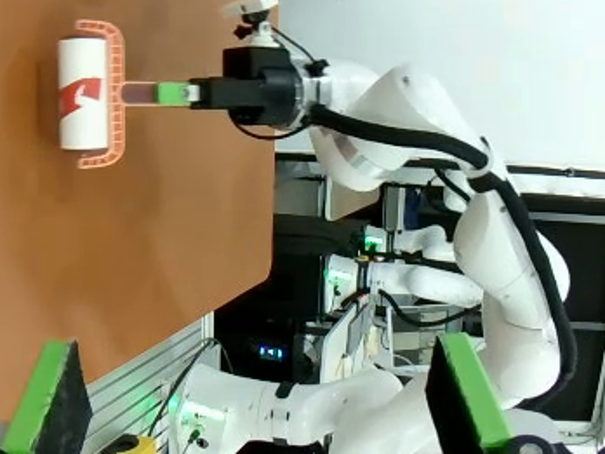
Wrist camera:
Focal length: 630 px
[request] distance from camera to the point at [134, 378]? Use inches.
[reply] 36.2 inches
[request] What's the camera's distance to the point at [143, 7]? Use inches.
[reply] 27.6 inches
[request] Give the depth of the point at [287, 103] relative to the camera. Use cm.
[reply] 65.9 centimetres
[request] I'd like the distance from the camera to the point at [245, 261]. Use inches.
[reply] 45.1 inches
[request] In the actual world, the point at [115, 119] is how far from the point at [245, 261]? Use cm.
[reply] 60.6 centimetres
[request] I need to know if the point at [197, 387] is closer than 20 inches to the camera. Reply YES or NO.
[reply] NO
